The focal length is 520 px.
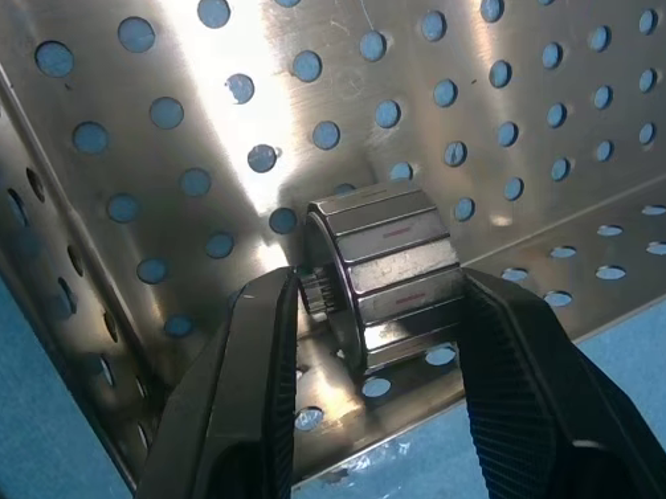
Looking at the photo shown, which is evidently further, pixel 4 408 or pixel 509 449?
pixel 4 408

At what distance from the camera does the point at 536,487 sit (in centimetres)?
6.6

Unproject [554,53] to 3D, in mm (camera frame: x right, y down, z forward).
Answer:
(58, -51, 135)

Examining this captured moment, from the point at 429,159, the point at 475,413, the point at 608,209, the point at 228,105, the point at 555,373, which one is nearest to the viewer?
the point at 555,373

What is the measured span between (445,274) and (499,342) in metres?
0.017

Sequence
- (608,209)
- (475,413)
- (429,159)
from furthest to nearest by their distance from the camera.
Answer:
1. (608,209)
2. (429,159)
3. (475,413)

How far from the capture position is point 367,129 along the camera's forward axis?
12.4 centimetres

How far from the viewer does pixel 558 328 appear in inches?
2.92

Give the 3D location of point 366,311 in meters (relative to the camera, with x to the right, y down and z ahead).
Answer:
(0.006, 0.010, 0.089)

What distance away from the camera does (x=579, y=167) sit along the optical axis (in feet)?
0.491

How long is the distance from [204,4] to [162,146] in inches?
1.20

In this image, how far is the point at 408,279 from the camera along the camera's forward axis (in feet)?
0.294

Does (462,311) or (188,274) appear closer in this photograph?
(462,311)

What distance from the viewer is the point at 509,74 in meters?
0.133

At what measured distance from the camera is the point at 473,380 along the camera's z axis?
9.0cm

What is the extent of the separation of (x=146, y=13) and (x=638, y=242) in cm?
13.3

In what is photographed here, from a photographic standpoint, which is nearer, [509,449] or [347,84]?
[509,449]

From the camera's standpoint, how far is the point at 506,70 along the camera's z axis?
0.433 ft

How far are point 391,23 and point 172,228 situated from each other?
68 mm

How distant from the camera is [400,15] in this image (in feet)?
0.388

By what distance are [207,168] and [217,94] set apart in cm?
1.6

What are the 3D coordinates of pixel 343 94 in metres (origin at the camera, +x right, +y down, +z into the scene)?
(0.002, -0.036, 0.120)
